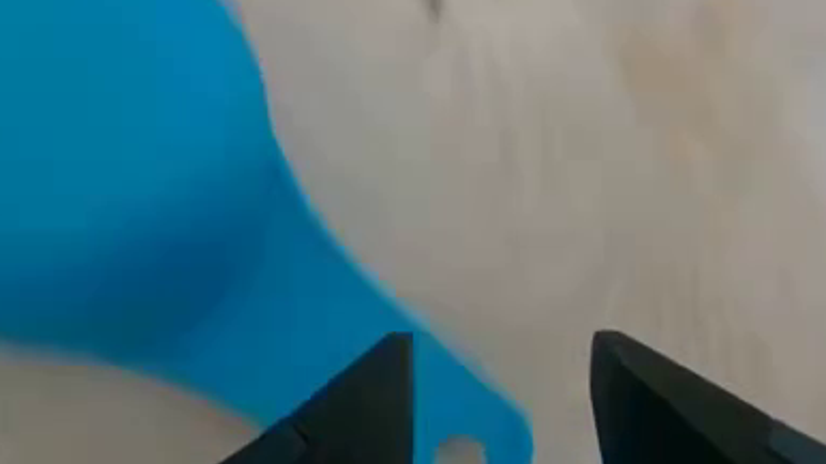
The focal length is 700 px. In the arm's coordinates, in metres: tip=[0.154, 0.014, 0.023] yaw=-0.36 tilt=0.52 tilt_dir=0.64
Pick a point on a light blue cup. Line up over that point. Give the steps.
Light blue cup: pixel (24, 155)
Where the gripper would land: (435, 343)
Offset right in the picture ≈ -0.066 m
Offset up in the picture ≈ 0.028 m
Picture right, in the arm's axes = (cos(yaw), sin(yaw)) = (cos(-0.36), sin(-0.36)) = (0.936, -0.352)
Picture up, in the arm's axes = (-sin(yaw), cos(yaw)) = (0.352, 0.936)
Move = offset right * picture right + offset up * picture up = -0.066 * (0.936, -0.352) + 0.028 * (0.352, 0.936) = (-0.052, 0.049) m
Target = tip + move = (0.154, 0.014) + (-0.052, 0.049) = (0.102, 0.063) m
Distance to move = sqrt((-0.052)^2 + 0.049^2) = 0.071 m
Lined up already (within 0.02 m)? 0.071 >= 0.02, so no
